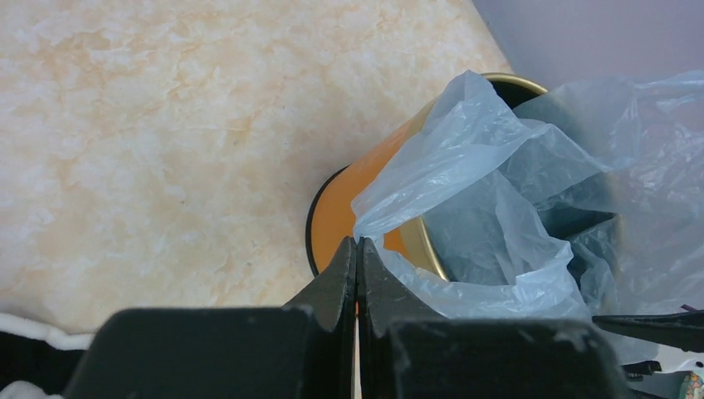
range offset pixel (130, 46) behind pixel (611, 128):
17.4 centimeters
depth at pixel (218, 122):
46.8 centimeters
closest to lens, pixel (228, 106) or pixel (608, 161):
pixel (608, 161)
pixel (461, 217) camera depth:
25.4 centimeters
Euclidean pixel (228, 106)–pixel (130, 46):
13.6 centimeters
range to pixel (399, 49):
61.3 centimeters
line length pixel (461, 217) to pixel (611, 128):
13.9 centimeters
